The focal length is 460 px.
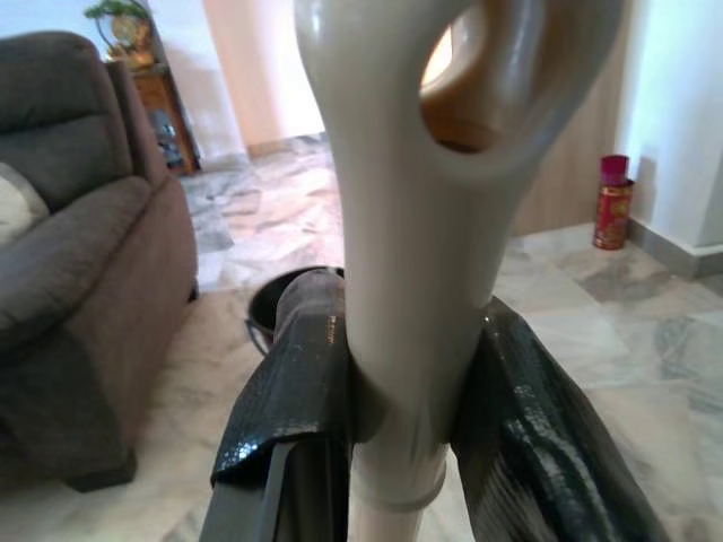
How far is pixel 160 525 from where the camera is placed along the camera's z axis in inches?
37.28

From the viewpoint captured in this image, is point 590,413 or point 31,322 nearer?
point 590,413

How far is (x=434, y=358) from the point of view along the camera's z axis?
0.07 m

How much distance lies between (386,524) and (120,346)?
103.7 centimetres

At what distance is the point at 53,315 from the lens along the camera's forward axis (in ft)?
2.73

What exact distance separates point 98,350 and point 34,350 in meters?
0.10

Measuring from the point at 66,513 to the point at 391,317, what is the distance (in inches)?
50.03

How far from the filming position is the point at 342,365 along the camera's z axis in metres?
0.07

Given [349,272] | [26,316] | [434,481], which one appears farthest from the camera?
[26,316]

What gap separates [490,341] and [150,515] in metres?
1.14

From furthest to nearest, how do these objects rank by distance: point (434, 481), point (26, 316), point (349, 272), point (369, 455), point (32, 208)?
point (32, 208) > point (26, 316) > point (434, 481) > point (369, 455) > point (349, 272)

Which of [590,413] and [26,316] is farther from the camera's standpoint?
[26,316]

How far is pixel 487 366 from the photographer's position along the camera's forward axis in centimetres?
7.2

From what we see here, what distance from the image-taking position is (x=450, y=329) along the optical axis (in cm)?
6.3

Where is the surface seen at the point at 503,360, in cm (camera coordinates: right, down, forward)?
(2.1, 1.4, 7.0)

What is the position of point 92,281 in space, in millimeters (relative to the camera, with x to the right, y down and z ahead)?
(-544, 24, 916)

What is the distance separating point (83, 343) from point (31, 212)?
1.465 ft

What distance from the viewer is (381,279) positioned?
0.194 ft

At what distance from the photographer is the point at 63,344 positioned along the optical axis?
2.811 feet

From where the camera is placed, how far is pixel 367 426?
77 millimetres

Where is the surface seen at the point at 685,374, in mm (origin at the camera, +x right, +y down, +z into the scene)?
(751, 245, 1071)

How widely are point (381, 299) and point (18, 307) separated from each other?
3.197 ft

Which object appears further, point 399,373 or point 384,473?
point 384,473
